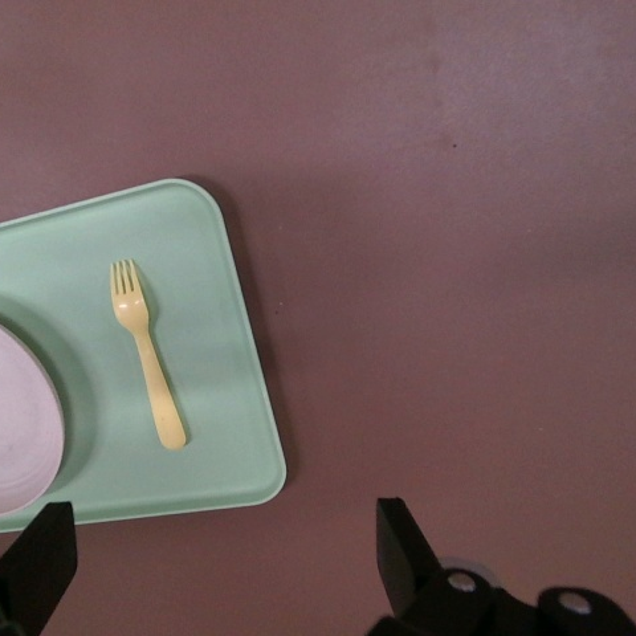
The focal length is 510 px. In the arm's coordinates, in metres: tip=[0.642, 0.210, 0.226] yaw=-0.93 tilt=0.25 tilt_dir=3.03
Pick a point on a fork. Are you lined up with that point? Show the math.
Fork: at (149, 350)
Spot straight below the gripper: (295, 311)
Error right in the image: about -0.113 m
Error up in the image: about -0.034 m
Image right, in the arm's axes = (cos(yaw), sin(yaw)) = (cos(-0.93), sin(-0.93)) = (0.598, -0.802)
Image up, in the arm's axes = (-sin(yaw), cos(yaw)) = (0.802, 0.598)
Move = error right * image right + error up * image up = -0.113 * (0.598, -0.802) + (-0.034) * (0.802, 0.598) = (-0.095, 0.070) m
Target = tip + move = (0.642, 0.210) + (-0.095, 0.070) = (0.547, 0.280) m
Distance to move = sqrt((-0.095)^2 + 0.070^2) = 0.118 m
Lined up (within 0.02 m)? 0.118 >= 0.02, so no
